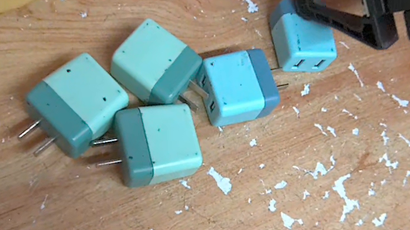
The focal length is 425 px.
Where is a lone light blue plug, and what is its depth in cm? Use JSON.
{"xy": [302, 40], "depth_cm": 31.0}
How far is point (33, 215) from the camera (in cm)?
24.3
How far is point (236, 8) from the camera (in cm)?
33.4
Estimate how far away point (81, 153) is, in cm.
25.1
